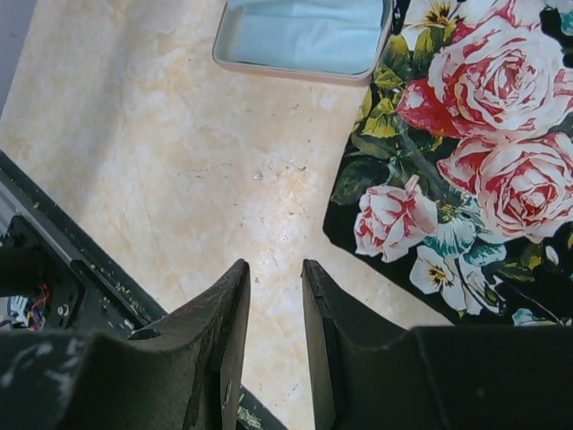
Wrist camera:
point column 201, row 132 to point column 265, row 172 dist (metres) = 0.088
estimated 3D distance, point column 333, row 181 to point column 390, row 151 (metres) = 0.055
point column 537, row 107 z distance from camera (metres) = 0.188
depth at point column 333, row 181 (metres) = 0.272
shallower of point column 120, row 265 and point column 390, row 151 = point column 390, row 151
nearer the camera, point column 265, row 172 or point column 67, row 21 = point column 265, row 172
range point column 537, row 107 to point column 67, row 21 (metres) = 0.573
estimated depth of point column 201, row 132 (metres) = 0.344
